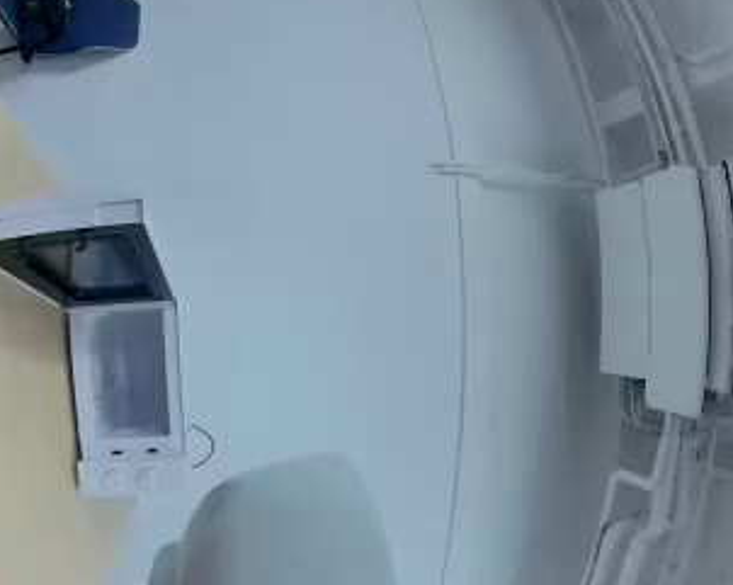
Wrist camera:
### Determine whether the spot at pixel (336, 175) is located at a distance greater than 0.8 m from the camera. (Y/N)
Y

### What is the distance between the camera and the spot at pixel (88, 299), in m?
about 0.58 m

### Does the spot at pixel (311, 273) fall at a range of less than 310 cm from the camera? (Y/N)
Y

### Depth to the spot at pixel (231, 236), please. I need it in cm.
about 125 cm

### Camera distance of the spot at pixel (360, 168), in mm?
about 1494 mm

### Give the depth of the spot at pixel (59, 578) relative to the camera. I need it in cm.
about 34 cm

